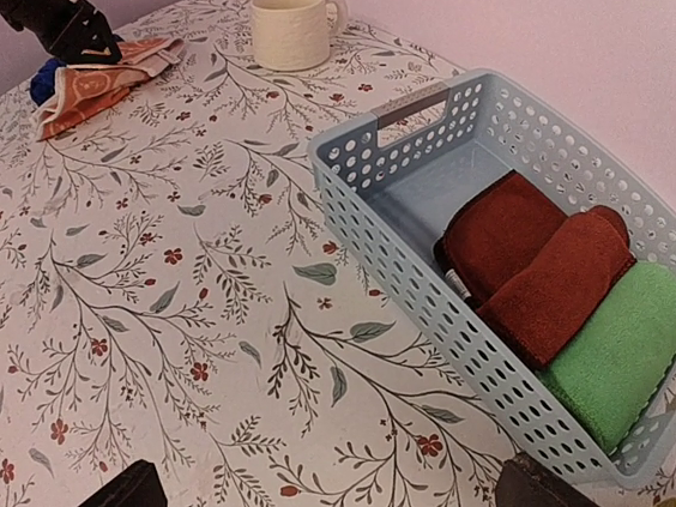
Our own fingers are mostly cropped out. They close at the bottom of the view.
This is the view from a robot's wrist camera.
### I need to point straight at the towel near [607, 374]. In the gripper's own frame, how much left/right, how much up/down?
16.4 cm right and 4.8 cm down

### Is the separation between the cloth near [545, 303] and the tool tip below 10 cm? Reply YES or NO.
NO

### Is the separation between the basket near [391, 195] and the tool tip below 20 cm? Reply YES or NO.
NO

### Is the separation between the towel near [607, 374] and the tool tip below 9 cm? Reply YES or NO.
NO

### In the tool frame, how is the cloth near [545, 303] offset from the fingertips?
13.5 cm right, 2.4 cm down and 13.5 cm forward

